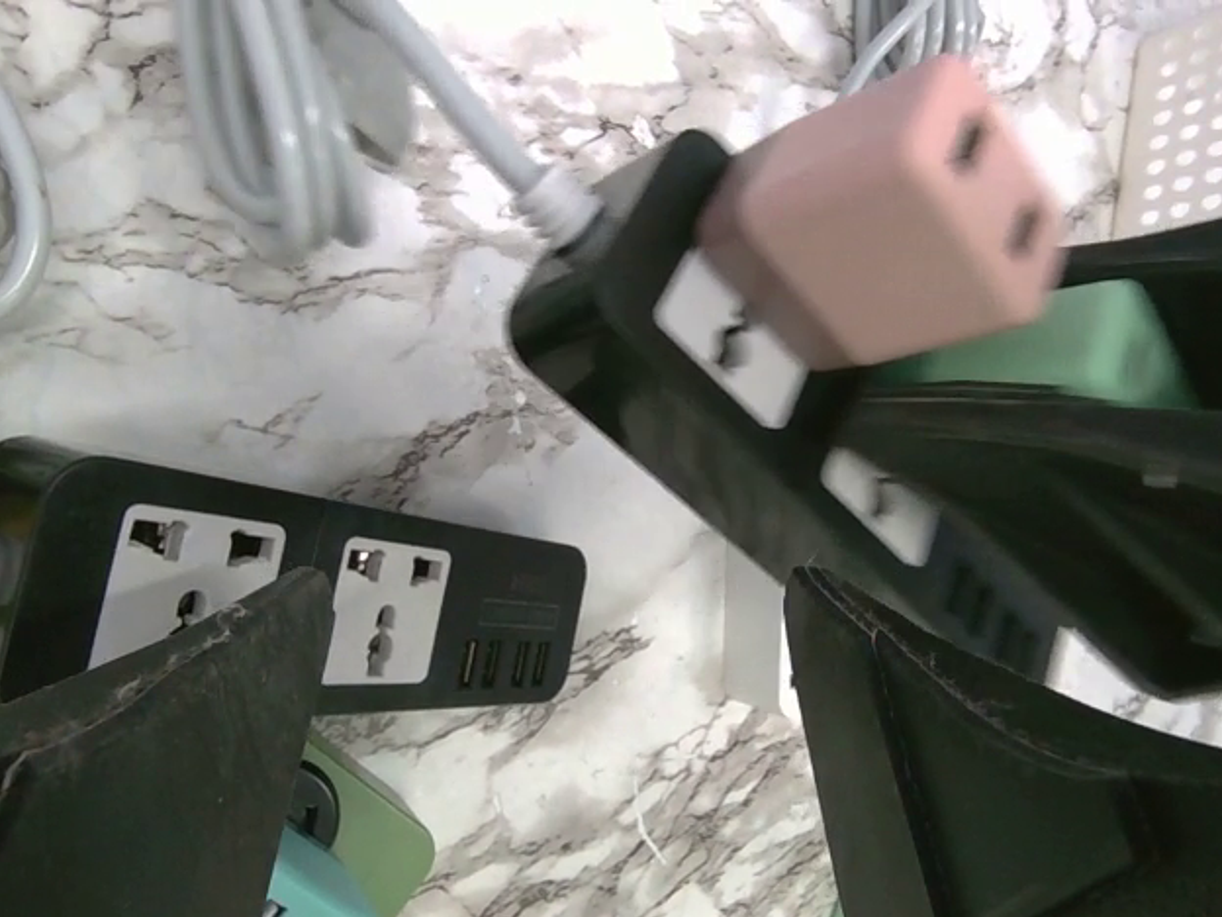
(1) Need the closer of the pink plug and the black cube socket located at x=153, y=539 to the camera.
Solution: The pink plug.
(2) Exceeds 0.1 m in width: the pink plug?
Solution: No.
